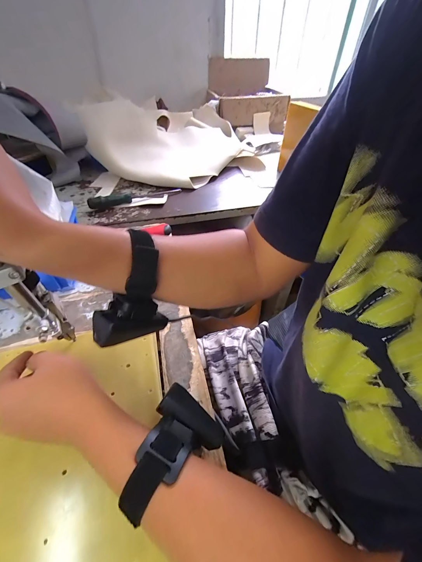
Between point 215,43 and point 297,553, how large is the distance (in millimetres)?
1462

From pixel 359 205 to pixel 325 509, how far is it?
1.183ft

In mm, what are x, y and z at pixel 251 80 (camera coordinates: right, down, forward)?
(191, -936, 1112)

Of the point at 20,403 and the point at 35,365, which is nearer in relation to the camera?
the point at 20,403

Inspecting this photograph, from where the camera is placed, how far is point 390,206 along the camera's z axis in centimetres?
15.2

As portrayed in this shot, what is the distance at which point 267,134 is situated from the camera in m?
1.069

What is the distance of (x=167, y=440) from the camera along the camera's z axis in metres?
0.192

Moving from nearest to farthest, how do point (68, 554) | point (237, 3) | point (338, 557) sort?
point (338, 557), point (68, 554), point (237, 3)

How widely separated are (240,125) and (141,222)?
0.724m

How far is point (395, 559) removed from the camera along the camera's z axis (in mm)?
143

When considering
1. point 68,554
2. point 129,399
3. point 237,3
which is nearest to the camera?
point 68,554

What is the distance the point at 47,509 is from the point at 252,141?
1.194 metres

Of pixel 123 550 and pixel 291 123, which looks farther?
pixel 291 123

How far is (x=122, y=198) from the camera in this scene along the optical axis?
25.41 inches

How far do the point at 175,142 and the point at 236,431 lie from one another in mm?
902

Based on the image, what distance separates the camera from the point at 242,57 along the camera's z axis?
1099 millimetres

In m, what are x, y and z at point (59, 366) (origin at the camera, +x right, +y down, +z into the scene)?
(-0.146, 0.082, 0.230)

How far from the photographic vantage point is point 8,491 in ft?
0.706

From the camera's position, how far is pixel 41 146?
2.063 feet

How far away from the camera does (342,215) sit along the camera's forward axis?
207 millimetres

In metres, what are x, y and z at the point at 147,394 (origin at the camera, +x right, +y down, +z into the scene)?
(-0.073, 0.131, 0.275)

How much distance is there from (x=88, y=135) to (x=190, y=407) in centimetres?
82.5

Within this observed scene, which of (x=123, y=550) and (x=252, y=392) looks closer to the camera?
(x=123, y=550)
